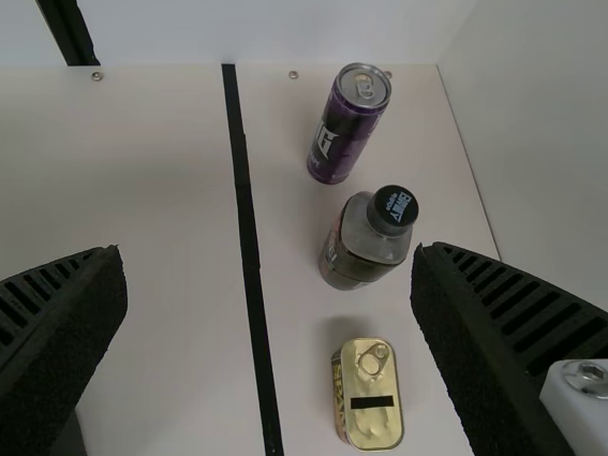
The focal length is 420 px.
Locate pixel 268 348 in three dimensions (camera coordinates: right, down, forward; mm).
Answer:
(-37, 127, 443)

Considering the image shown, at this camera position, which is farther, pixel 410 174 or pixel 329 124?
pixel 410 174

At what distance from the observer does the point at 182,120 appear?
1.737 feet

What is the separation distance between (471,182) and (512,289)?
52.6 cm

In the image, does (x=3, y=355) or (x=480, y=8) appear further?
(x=480, y=8)

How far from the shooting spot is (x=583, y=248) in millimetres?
414

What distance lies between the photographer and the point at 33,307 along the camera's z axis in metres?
0.084

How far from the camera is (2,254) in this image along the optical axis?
43.2 cm

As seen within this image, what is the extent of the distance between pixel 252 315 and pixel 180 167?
0.648 feet

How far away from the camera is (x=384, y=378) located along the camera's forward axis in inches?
16.07

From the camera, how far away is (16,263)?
0.431m

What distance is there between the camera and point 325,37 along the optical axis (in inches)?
22.07

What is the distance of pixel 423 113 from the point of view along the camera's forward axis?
603 millimetres

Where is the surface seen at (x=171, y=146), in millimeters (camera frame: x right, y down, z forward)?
(-163, -100, 513)

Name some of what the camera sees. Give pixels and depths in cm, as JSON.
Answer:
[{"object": "black-capped bottle", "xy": [368, 241], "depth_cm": 36.8}]

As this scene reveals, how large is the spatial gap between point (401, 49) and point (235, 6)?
0.248 metres

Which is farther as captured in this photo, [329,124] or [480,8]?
[480,8]

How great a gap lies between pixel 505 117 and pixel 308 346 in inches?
14.09
